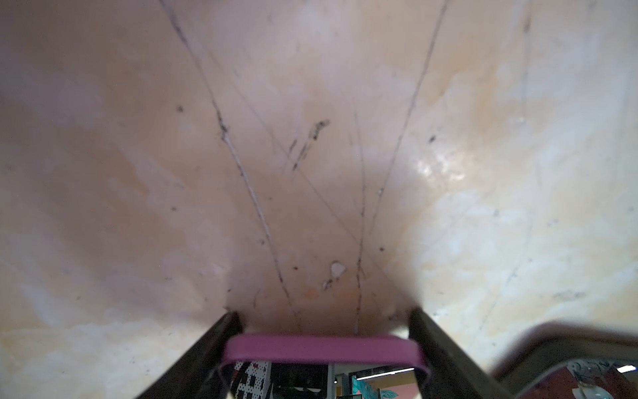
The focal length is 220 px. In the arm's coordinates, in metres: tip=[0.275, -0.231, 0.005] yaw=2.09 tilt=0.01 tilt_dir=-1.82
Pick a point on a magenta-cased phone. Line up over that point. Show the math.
Magenta-cased phone: pixel (321, 348)
Going straight down, the gripper lands at: (322, 320)
Offset right in the image ≈ -0.001 m
Offset up in the image ≈ 0.011 m, ignoring height (the point only appears below the landing spot because of the viewpoint)
Image right, in the arm's axes = (cos(yaw), sin(yaw)) = (cos(2.09), sin(2.09)) = (-0.496, 0.868)
Image up, in the arm's axes = (-sin(yaw), cos(yaw)) = (-0.868, -0.496)
Move = offset right · image right + offset up · image up = -0.001 · (-0.496, 0.868) + 0.011 · (-0.868, -0.496) = (-0.009, -0.006) m
Target = tip + move = (0.275, -0.231) + (-0.009, -0.006) = (0.266, -0.237) m
Distance to move = √((-0.009)² + (-0.006)²) = 0.011 m
Lined up before moving (within 0.02 m)? 0.011 < 0.02, so yes
